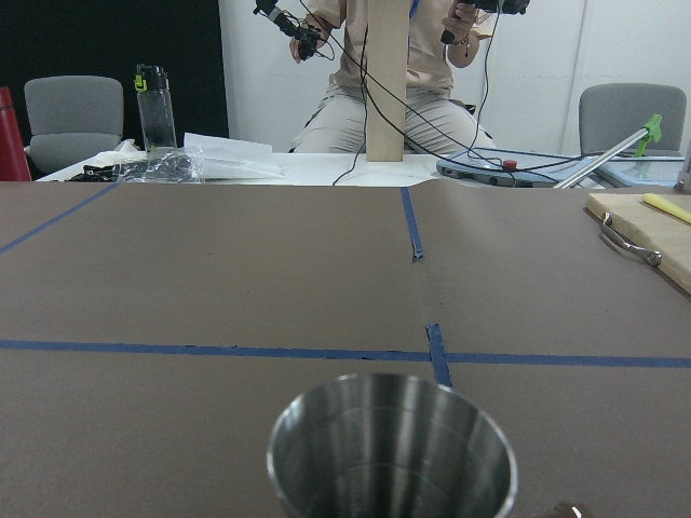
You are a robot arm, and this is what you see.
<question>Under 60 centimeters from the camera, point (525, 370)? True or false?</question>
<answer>true</answer>
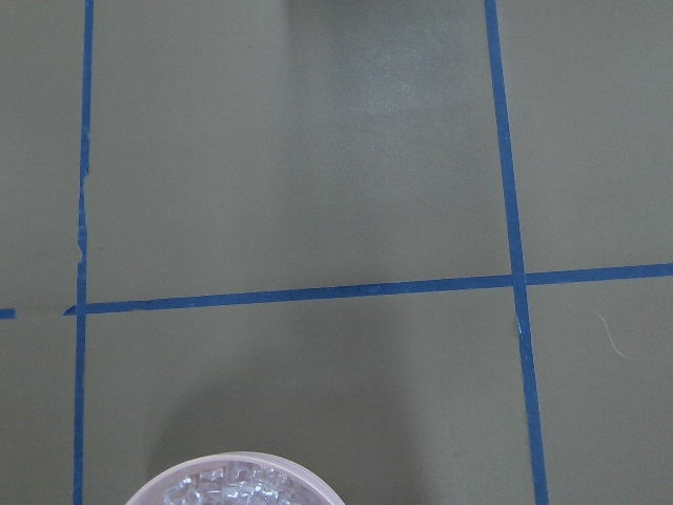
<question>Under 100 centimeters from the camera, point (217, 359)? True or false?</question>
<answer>true</answer>
